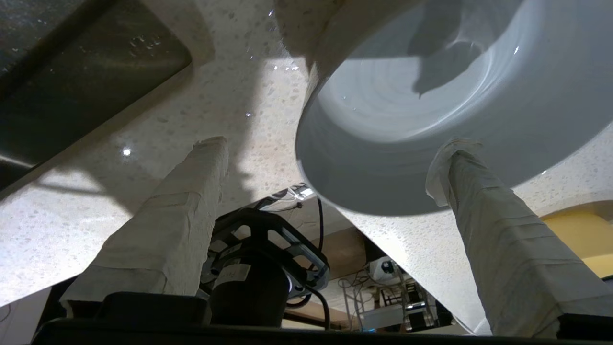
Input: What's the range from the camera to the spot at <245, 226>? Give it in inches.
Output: 14.8 inches.
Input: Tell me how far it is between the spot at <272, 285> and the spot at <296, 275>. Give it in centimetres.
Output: 3.9 centimetres.
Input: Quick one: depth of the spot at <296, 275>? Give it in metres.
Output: 0.372 metres.
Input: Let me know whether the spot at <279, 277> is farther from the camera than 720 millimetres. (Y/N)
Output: N.
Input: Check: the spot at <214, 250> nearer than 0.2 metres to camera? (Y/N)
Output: N.
